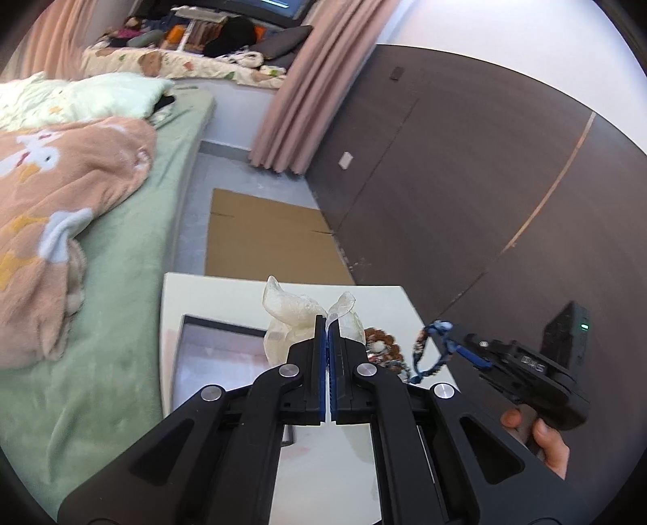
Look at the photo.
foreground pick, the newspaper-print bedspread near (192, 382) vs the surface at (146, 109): not in view
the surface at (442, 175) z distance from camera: 835 millimeters
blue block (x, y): not in frame
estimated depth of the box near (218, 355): 246 millimeters
